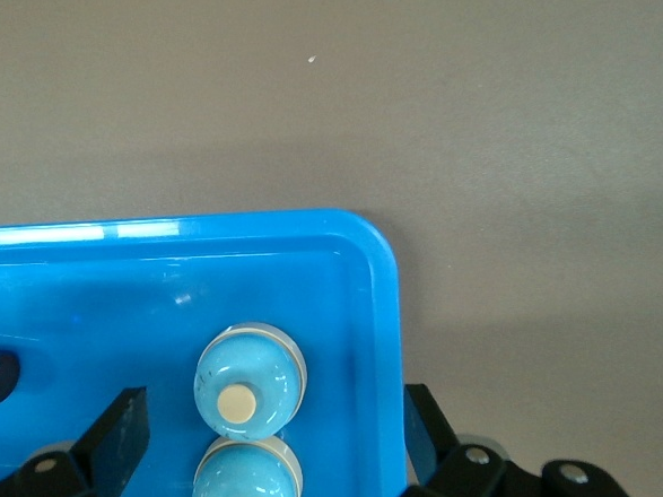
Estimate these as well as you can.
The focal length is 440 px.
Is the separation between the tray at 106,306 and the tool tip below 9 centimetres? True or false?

False

